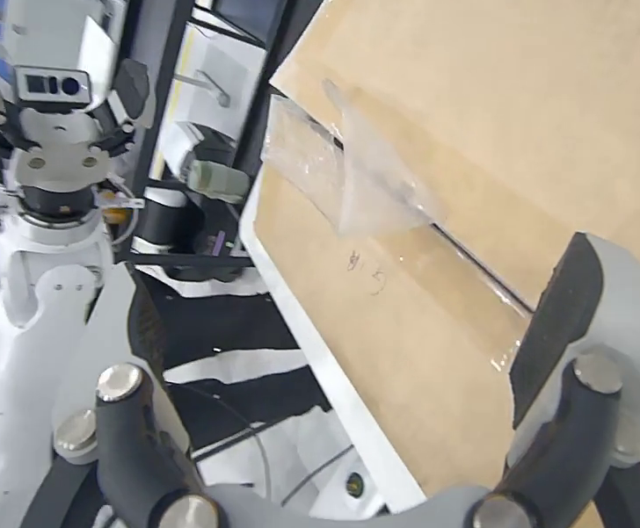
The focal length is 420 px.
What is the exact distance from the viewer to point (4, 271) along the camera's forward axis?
427 millimetres

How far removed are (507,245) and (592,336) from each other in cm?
11.2

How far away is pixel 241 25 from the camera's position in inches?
69.20

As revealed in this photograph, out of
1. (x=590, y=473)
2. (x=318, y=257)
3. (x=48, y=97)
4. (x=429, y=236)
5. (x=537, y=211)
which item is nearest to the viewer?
(x=590, y=473)

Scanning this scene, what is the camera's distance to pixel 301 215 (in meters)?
0.33

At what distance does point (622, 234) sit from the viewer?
0.14 m

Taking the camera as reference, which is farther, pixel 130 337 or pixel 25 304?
pixel 25 304

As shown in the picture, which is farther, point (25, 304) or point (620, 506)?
point (25, 304)

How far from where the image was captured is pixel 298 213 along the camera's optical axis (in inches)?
12.98

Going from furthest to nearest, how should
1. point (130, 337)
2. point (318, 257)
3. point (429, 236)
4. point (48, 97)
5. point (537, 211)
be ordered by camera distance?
point (48, 97) > point (318, 257) > point (429, 236) > point (537, 211) > point (130, 337)

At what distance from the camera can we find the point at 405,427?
23.8cm

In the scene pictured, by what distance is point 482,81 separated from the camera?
189 mm

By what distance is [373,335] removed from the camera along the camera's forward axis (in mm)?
262

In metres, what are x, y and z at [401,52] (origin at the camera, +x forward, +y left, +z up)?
(0.233, -0.044, 0.121)

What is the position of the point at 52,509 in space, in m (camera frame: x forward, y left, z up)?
(0.074, 0.042, -0.039)

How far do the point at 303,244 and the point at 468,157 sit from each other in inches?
6.15

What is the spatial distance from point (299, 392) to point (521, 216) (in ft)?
3.54

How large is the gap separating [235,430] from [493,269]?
3.102 feet

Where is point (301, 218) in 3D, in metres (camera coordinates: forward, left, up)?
(0.326, 0.017, 0.032)

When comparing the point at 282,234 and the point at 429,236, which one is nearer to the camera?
the point at 429,236

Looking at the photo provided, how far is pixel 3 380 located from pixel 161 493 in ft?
1.63

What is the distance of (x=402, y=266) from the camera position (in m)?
0.25

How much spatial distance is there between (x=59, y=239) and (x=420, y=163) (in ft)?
1.18
